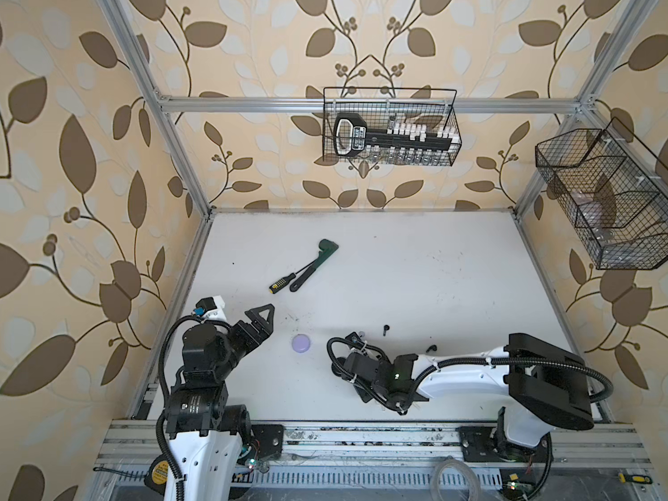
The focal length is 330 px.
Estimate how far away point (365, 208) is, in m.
1.256
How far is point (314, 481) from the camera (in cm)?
71.2
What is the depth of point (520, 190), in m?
1.182
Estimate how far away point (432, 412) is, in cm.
81.4
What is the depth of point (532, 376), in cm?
51.7
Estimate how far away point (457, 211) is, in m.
1.257
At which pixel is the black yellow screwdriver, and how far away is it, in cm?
(282, 282), 100.8 cm
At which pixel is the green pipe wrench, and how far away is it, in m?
(328, 248), 1.097 m
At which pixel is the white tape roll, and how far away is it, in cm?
(435, 474), 67.8 cm
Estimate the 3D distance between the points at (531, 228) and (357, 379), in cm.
93.5
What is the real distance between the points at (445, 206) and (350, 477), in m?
0.915
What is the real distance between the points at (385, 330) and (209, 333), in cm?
51.2
